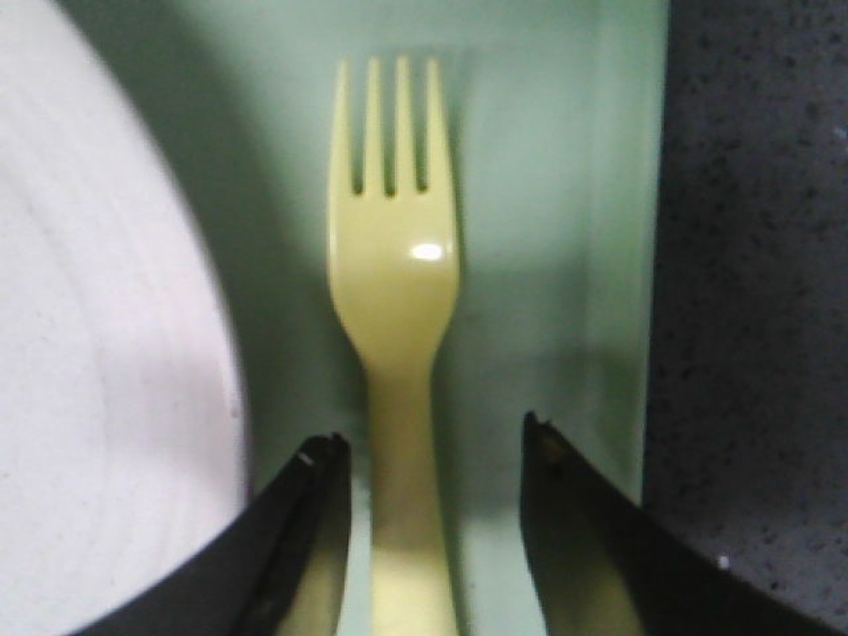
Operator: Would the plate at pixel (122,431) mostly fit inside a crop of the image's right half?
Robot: no
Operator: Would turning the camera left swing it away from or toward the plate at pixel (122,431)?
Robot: toward
